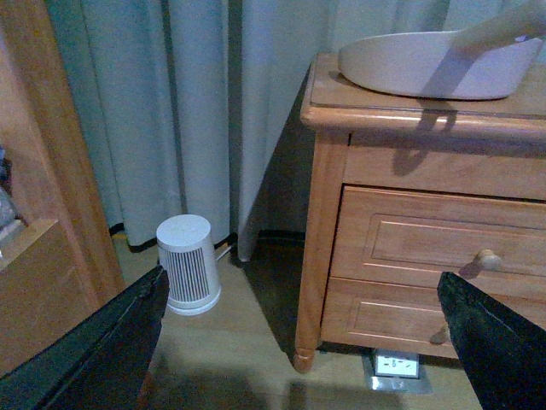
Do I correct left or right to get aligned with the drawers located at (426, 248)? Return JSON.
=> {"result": "right"}
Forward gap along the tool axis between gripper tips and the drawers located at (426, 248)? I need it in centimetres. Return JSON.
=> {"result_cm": 26.1}
